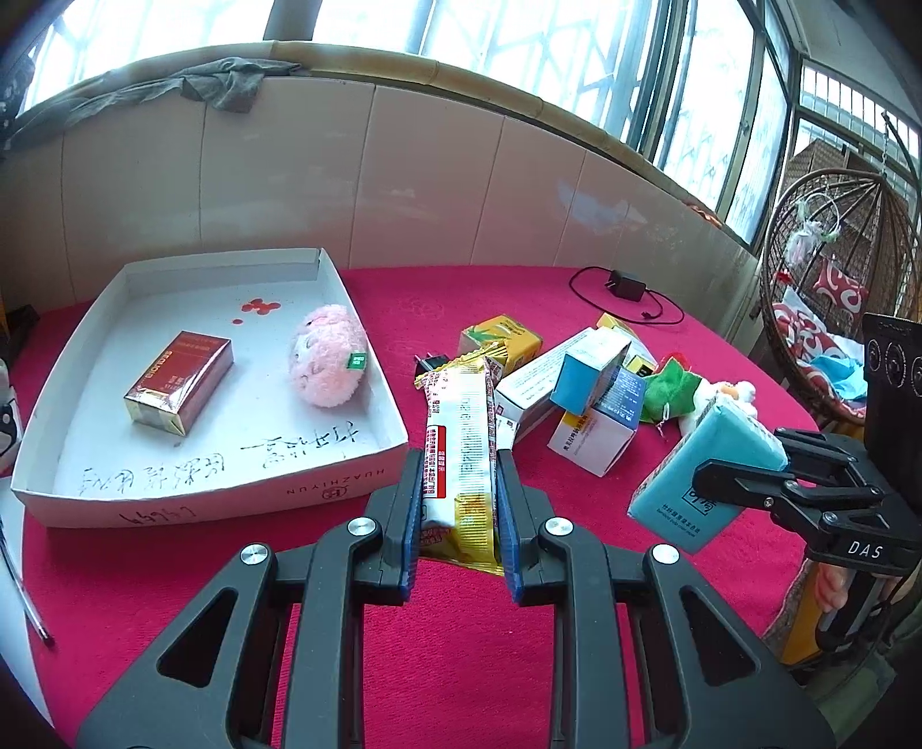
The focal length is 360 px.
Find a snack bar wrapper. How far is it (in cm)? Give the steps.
Location: (461, 443)
Edge pixels: (424, 463), (494, 462)
Apparent size = sqrt((494 - 424)**2 + (463 - 462)**2) = 70 px
Real size ~ 2.1 cm
Distance = focal length * real size / apparent size = 360 * 2.1 / 70 = 10.8 cm
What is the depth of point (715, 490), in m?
0.123
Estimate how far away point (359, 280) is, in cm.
42.2
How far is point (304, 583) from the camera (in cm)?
6.5
